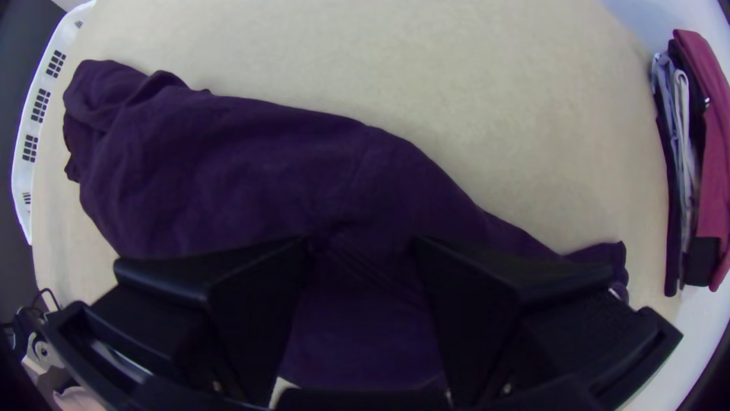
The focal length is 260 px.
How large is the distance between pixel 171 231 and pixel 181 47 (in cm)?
16.8

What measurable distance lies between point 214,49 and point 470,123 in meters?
0.200

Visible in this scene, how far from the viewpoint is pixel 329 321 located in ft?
0.349

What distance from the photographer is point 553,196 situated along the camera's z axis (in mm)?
152

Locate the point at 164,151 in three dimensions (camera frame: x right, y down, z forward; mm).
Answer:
(-100, -11, 102)

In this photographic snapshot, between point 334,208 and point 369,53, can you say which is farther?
point 369,53

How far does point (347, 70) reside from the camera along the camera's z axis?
0.162 m

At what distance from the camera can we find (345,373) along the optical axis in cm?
10.2

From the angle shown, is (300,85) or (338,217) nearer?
(338,217)

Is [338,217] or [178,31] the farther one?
[178,31]

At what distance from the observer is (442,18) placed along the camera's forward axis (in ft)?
0.546

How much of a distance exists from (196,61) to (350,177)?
17.1 centimetres

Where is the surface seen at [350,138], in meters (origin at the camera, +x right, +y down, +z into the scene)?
(-0.007, -0.016, 0.118)

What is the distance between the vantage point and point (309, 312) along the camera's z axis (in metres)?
0.106

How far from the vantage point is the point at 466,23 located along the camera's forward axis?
166mm

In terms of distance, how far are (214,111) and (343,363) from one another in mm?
138

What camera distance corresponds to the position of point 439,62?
16.2cm

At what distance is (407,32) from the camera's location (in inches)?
6.50

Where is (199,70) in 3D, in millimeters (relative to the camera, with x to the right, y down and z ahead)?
(-132, -82, 165)

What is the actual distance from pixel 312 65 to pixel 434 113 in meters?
0.087

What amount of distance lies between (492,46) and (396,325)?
0.640 ft
